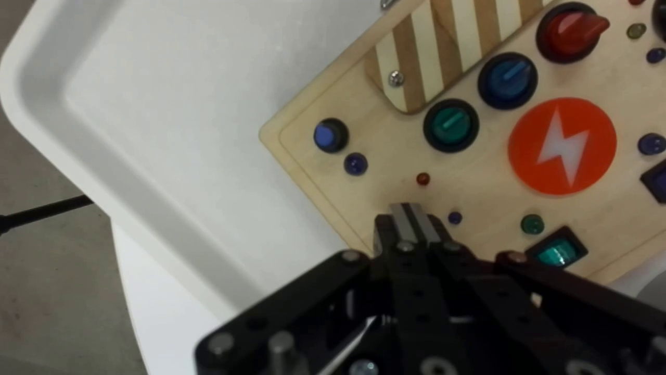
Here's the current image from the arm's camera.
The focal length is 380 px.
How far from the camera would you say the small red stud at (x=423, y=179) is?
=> 160 mm
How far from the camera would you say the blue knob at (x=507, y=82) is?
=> 146 mm
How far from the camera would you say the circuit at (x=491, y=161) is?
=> 154 mm
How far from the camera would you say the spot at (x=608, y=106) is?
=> 144 mm
